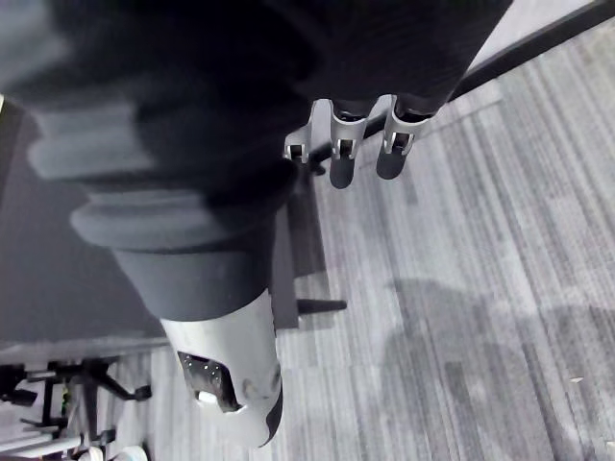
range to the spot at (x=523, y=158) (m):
0.59
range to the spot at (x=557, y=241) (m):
0.53
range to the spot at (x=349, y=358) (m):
0.72
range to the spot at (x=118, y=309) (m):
0.29
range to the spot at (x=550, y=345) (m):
0.50
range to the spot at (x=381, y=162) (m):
0.17
